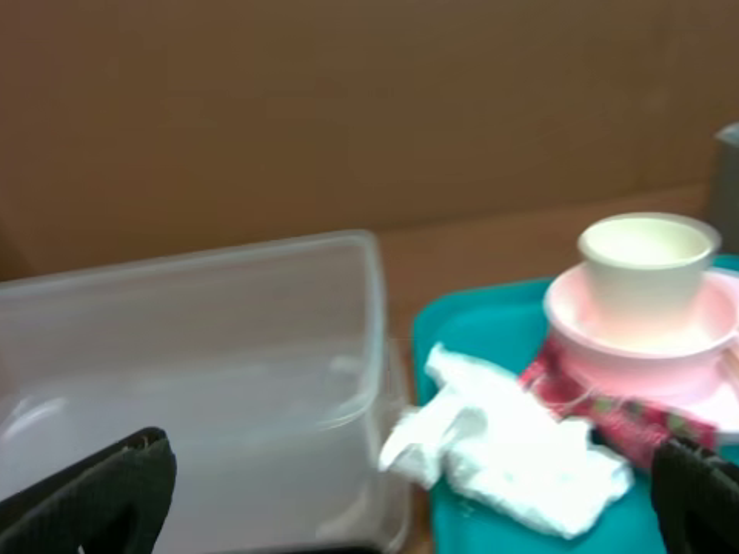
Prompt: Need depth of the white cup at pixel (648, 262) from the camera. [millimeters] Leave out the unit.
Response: 294

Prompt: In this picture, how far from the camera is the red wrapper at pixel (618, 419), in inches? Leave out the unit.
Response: 9.9

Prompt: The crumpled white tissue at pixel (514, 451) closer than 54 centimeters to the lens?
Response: yes

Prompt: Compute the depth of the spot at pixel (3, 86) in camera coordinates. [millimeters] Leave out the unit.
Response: 556

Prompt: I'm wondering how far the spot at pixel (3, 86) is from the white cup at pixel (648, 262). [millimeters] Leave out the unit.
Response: 640

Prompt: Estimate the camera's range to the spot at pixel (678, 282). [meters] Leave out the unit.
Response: 0.276

